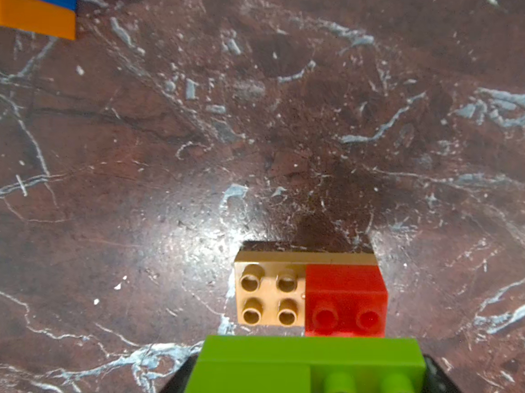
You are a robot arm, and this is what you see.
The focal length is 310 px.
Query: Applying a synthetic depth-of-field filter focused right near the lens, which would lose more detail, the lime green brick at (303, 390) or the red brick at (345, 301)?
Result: The red brick
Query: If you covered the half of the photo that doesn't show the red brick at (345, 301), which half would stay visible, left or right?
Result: Right
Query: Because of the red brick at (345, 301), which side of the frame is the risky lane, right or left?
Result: Right
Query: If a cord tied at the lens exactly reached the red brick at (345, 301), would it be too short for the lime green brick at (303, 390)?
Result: No
